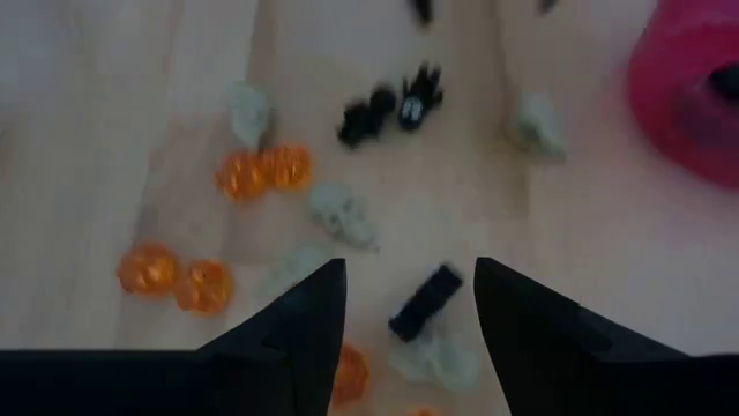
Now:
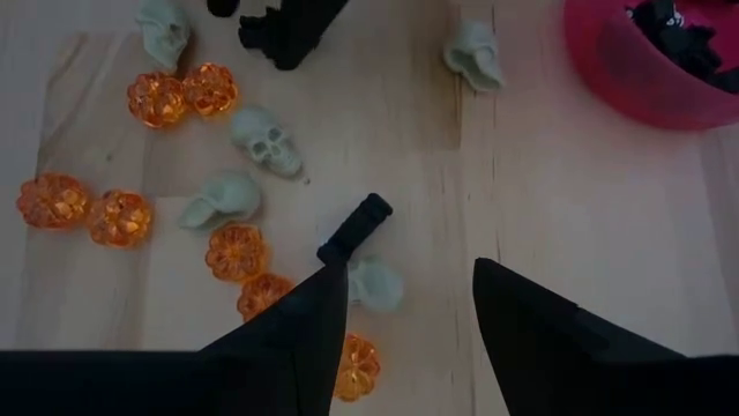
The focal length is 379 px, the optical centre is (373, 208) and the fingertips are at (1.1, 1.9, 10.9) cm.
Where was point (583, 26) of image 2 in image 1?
[649, 91]
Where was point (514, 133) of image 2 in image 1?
[583, 203]
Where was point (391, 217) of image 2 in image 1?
[460, 288]
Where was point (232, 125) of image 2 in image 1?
[308, 197]
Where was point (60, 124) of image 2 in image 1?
[156, 197]
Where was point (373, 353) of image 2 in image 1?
out of view
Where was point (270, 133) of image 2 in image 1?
[344, 205]
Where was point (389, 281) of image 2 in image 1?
[464, 358]
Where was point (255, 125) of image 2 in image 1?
[331, 199]
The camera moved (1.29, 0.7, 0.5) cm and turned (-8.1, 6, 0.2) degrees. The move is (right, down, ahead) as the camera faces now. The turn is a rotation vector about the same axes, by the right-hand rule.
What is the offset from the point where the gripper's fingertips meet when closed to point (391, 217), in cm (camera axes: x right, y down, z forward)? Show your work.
Same point in image 1: (460, 288)
Lens distortion: small
Corrected for the turn = (460, 288) rotated by (8.1, -6, -0.2) degrees = (418, 232)
Shift in x = 418 - 391 = 27 px
Pixels from centre = 418 - 373 = 45 px
Depth = (focal length * move right - pixels from centre * move ahead) / shift = (379 * 1.29 - 45 * 0.5) / 27 = (488.91 - 22.5) / 27 = 466.41 / 27 = 17.3 cm
Right of the camera = (x - centre x) * depth / focal length = (391 - 373) * 17.3 / 379 = 0.8 cm
Down from the camera = (y - centre y) * depth / focal length = (217 - 208) * 17.3 / 379 = 0.4 cm
From the fingertips = (right, down, depth) - fingertips = (0.8, 0.4, 17.3) - (1.1, 1.9, 10.9) = (-0.3, -1.5, 6.4) cm
Between the fingers? no
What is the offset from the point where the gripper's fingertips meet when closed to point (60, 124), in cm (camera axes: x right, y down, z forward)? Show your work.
Same point in image 1: (156, 197)
Lens distortion: small
Corrected for the turn = (156, 197) rotated by (8.1, -6, -0.2) degrees = (96, 141)
Shift in x = 96 - 60 = 36 px
Pixels from centre = 96 - 373 = -277 px
Depth = (focal length * move right - pixels from centre * move ahead) / shift = (379 * 1.29 - (-277) * 0.5) / 36 = (488.91 - (-138.5)) / 36 = 627.41 / 36 = 17.4 cm
Right of the camera ~ -14.6 cm
Down from the camera ~ -3.9 cm
From the fingertips = (right, down, depth) - fingertips = (-14.6, -3.9, 17.4) - (1.1, 1.9, 10.9) = (-15.7, -5.8, 6.5) cm
Between the fingers? no
